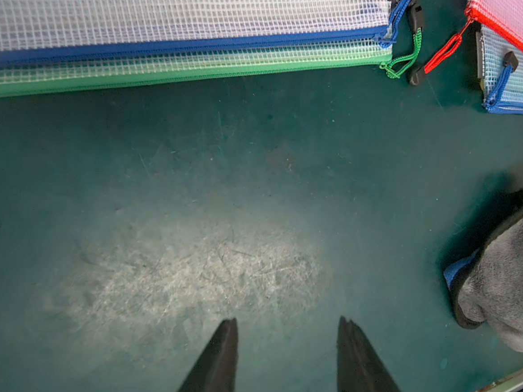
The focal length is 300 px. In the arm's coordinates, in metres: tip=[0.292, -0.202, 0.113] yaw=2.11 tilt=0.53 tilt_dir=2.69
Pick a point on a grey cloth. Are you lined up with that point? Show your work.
Grey cloth: at (521, 289)
Going straight down, the gripper lands at: (221, 231)
Error right in the picture: about 0.269 m
Error up in the picture: about -0.086 m
Picture right, in the arm's axes = (cos(yaw), sin(yaw)) = (cos(2.11), sin(2.11)) = (-0.513, 0.858)
Picture up, in the arm's axes = (-sin(yaw), cos(yaw)) = (-0.858, -0.513)
Move = error right * picture right + error up * picture up = 0.269 * (-0.513, 0.858) + (-0.086) * (-0.858, -0.513) = (-0.064, 0.275) m
Goal = tip + move = (0.292, -0.202) + (-0.064, 0.275) = (0.228, 0.073) m
Length of the move = sqrt((-0.064)^2 + 0.275^2) = 0.282 m
Lined up (within 0.02 m)? 0.282 >= 0.02, so no
